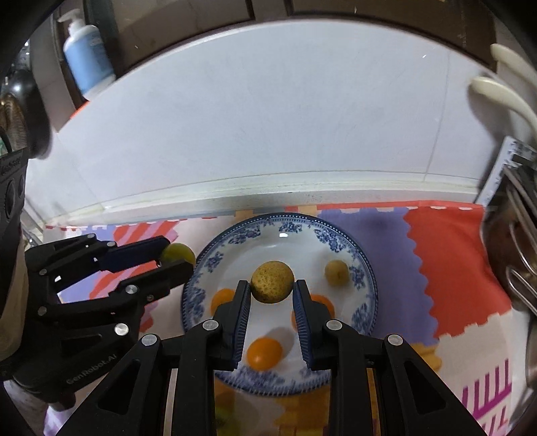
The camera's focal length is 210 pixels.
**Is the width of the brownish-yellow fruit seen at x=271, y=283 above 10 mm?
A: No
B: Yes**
B: Yes

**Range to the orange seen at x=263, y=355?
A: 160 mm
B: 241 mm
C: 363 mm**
A: 160 mm

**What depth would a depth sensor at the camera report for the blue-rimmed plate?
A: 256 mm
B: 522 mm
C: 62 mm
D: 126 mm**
A: 256 mm

